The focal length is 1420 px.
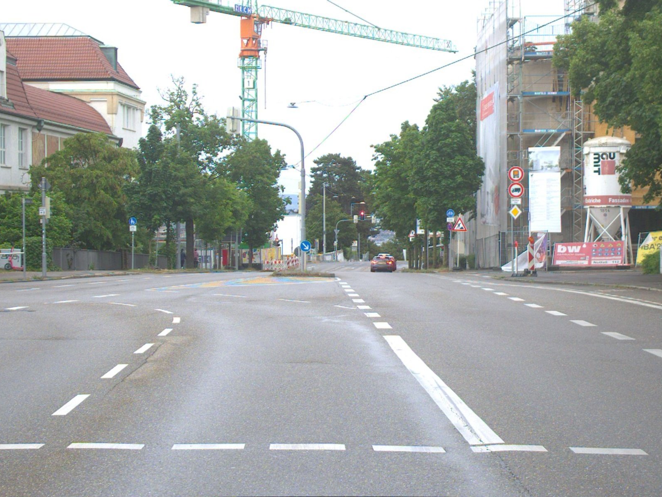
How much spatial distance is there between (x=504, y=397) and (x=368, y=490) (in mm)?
4995

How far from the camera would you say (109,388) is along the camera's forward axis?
13587 millimetres

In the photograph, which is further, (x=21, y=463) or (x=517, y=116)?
(x=517, y=116)

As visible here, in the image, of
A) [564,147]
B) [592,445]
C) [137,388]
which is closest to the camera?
[592,445]

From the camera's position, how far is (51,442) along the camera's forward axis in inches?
398

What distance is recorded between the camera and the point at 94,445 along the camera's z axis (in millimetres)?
10127

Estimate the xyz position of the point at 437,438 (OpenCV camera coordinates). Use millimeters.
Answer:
(788, 1404, 10554)

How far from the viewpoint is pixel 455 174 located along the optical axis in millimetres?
75825

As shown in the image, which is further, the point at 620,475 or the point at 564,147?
the point at 564,147

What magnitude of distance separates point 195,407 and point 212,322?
11433 mm

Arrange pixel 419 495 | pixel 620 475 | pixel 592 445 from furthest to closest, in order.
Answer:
1. pixel 592 445
2. pixel 620 475
3. pixel 419 495

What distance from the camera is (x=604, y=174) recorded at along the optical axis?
7102cm

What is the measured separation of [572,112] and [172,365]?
62875 millimetres

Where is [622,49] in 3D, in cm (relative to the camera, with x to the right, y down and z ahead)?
(1077, -730, 5249)

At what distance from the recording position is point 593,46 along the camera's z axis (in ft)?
175

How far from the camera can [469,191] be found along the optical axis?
75.9 meters

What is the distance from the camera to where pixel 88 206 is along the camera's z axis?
7961 cm

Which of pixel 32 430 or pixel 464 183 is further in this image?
pixel 464 183

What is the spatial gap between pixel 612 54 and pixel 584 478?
45558mm

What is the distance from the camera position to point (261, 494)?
8182 mm

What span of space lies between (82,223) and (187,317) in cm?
4463

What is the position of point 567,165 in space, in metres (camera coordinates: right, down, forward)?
(11.93, -4.19, 71.70)

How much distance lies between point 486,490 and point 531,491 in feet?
1.14
